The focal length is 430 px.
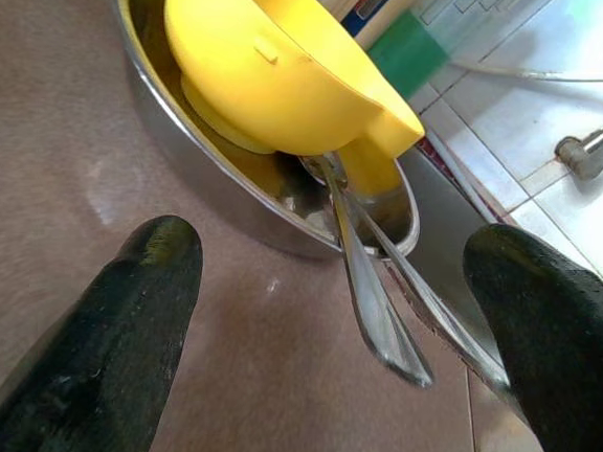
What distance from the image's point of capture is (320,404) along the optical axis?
13.4 centimetres

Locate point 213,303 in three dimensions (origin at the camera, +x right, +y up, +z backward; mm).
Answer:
(-27, -24, -128)

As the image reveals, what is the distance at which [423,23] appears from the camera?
0.341 meters

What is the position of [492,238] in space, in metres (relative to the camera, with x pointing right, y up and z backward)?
(0.042, -0.003, -0.090)

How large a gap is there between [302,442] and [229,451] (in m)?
0.025

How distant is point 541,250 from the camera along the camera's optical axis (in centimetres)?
8.0

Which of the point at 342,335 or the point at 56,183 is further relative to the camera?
the point at 342,335

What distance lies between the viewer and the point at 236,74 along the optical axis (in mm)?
146

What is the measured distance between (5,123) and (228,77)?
69 mm

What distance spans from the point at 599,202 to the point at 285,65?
57.8cm

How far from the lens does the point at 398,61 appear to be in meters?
0.359

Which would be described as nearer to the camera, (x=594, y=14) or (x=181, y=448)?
(x=181, y=448)

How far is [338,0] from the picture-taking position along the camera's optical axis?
1.163 feet

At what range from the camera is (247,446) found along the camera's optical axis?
0.109 m

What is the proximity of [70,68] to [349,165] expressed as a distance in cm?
13.8

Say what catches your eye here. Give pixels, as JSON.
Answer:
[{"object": "metal spoons", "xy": [374, 311]}]

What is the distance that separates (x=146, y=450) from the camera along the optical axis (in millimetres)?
72

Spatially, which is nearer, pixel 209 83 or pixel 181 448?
pixel 181 448
